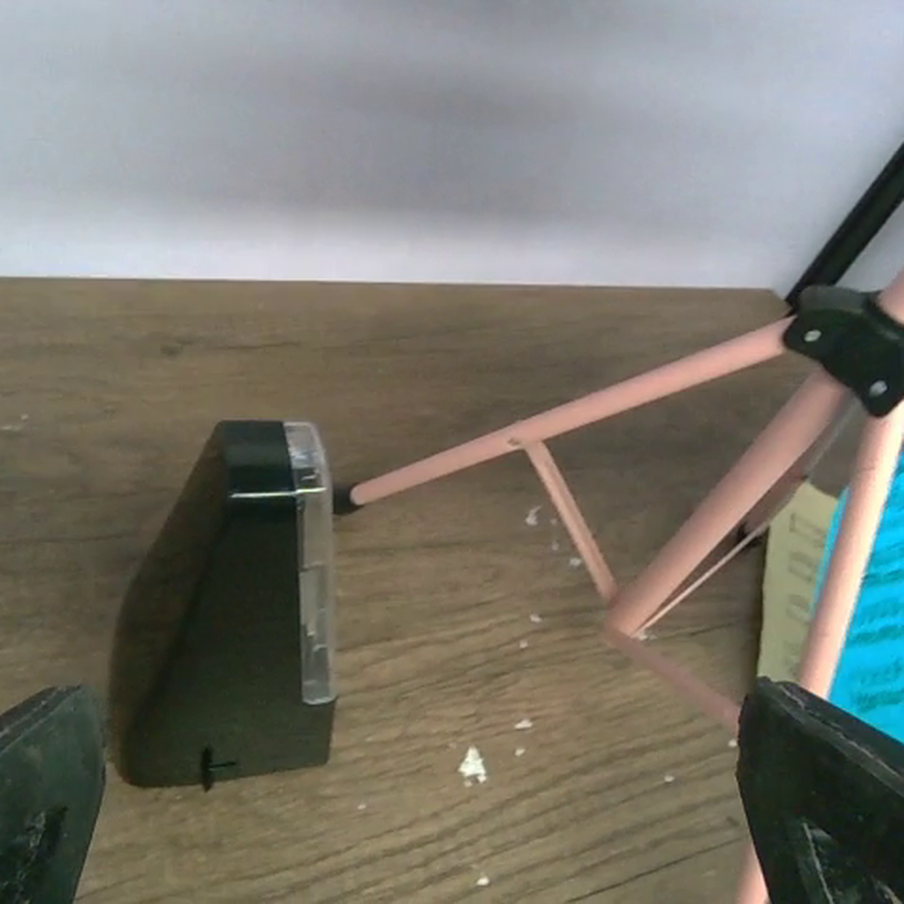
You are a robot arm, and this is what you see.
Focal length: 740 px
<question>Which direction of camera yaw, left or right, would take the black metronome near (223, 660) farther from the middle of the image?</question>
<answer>right</answer>
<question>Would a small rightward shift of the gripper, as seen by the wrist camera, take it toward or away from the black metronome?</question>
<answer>away from</answer>
